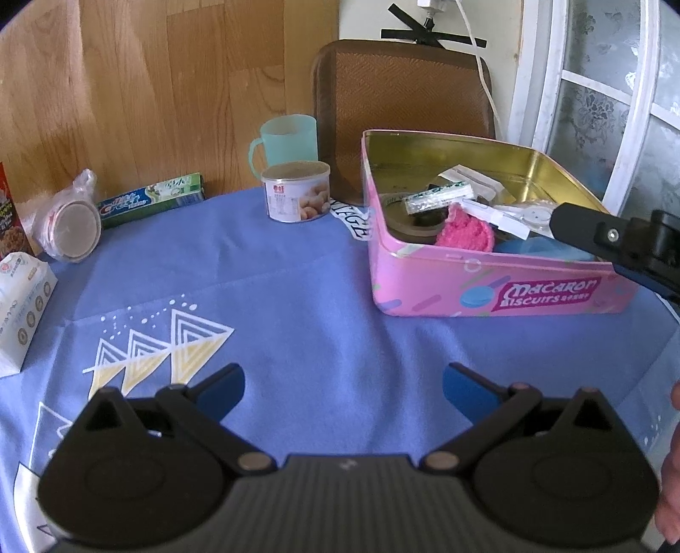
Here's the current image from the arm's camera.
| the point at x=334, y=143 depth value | 0.471 meters |
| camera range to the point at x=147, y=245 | 0.333 meters |
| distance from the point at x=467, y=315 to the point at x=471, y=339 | 0.024 meters |
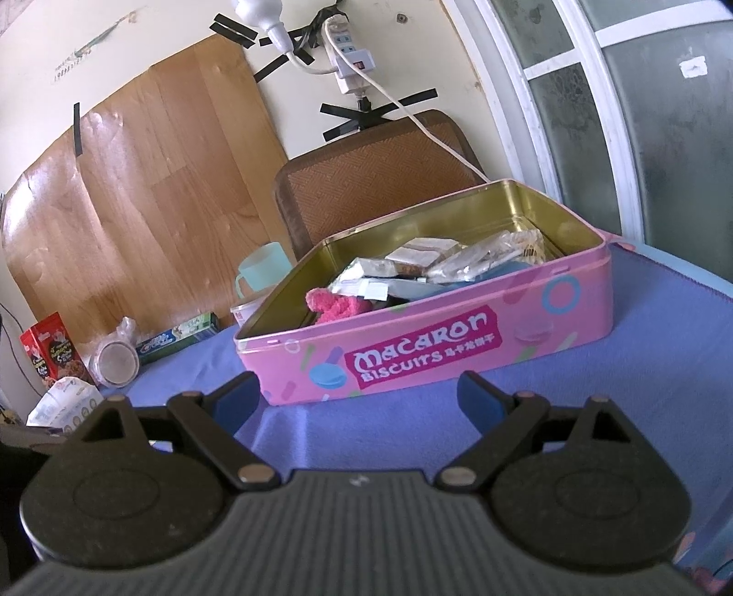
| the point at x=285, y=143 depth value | 0.555 meters |
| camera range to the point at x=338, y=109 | 0.543 meters |
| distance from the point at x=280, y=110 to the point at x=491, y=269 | 0.479 meters |
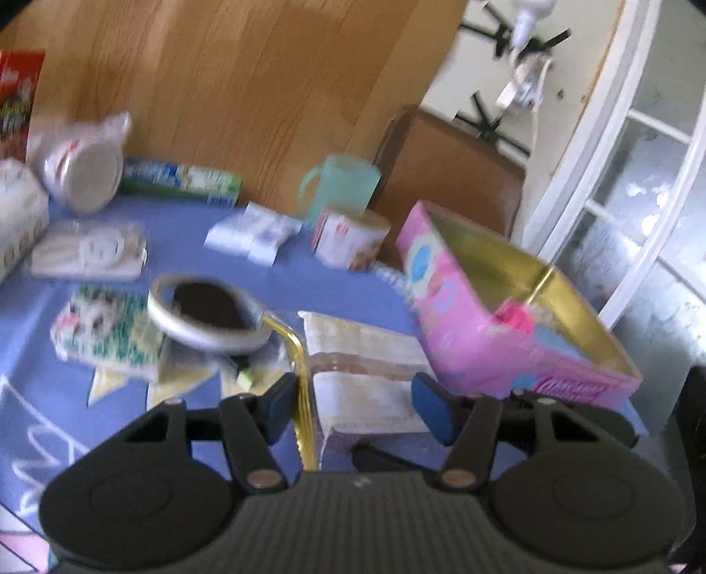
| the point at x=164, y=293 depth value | 0.181 meters |
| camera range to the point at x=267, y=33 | 0.316 meters |
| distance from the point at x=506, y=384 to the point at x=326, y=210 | 0.252 meters |
